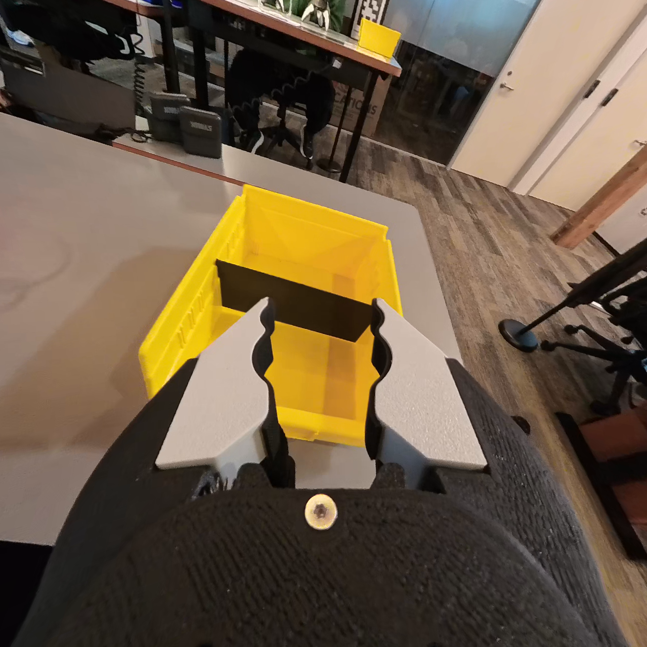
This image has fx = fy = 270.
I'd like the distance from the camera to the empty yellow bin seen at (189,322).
25.5 cm.

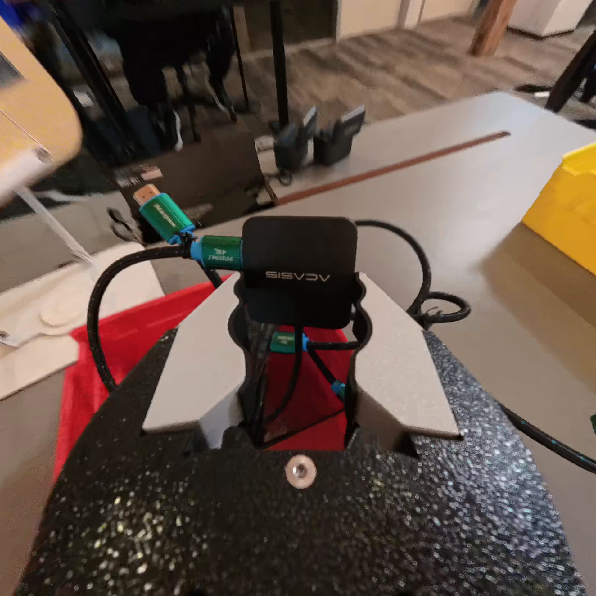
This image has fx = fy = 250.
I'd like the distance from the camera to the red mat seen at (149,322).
24.0 cm.

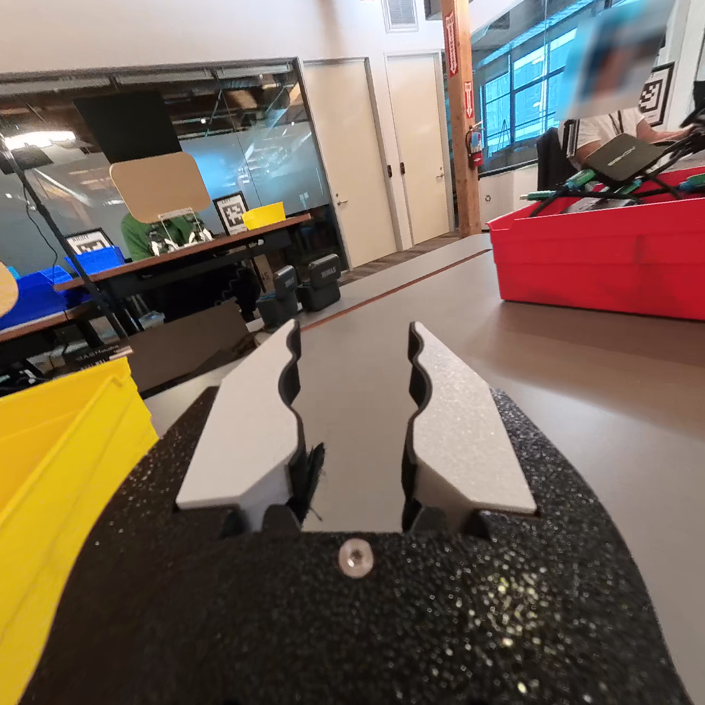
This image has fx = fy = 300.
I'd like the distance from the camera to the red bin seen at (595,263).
29.3 cm.

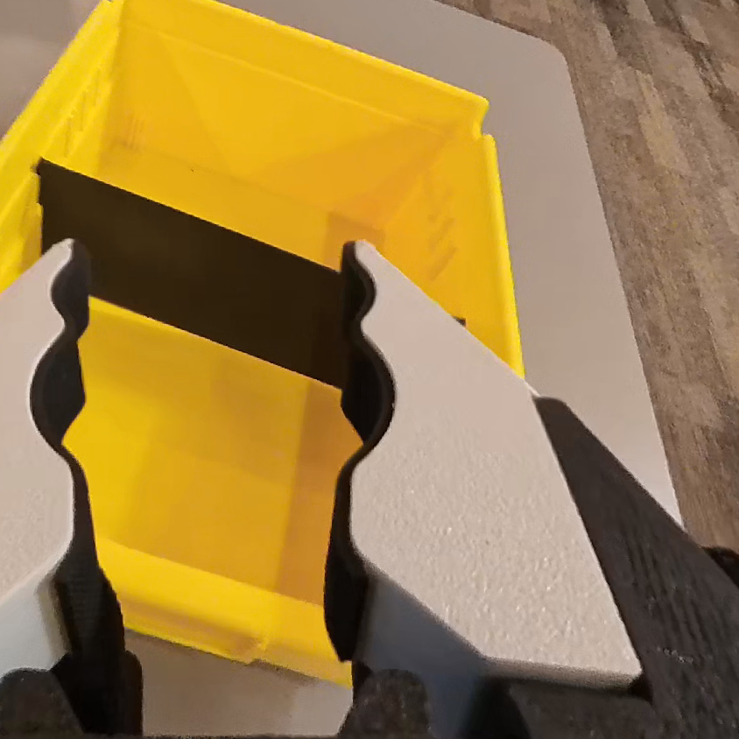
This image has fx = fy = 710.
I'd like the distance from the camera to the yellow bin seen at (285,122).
40.1 cm.

